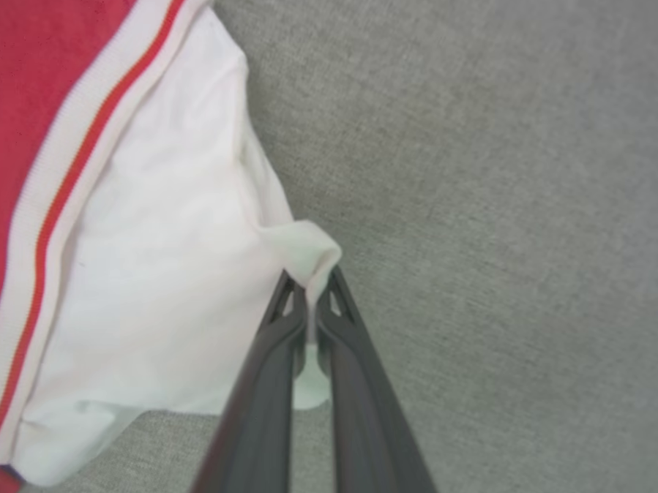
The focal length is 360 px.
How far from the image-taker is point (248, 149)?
0.111 meters

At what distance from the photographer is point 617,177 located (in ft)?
0.456

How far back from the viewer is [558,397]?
0.147m

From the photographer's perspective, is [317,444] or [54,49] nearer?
[54,49]

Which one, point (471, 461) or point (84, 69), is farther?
point (471, 461)

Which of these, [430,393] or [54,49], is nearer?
[54,49]

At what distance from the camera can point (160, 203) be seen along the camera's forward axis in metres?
0.110

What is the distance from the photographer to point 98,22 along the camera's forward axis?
0.103m

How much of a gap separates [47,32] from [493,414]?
0.681ft

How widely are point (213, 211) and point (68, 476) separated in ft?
0.389

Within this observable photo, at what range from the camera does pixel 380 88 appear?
121 mm

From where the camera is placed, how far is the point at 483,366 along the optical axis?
14.0cm

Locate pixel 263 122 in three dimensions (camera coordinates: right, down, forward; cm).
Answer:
(-2.1, -4.1, 11.6)

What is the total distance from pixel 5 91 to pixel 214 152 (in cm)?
7.1

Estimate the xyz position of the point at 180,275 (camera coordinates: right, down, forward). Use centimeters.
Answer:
(-4.9, 0.9, 11.3)

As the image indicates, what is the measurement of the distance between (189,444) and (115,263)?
73 millimetres

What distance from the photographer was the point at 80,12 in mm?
102

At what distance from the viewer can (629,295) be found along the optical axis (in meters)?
0.146

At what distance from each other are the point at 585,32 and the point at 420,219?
0.301 ft

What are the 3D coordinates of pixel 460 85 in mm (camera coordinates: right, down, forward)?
(45, -56, 125)

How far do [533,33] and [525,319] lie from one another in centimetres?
10.4
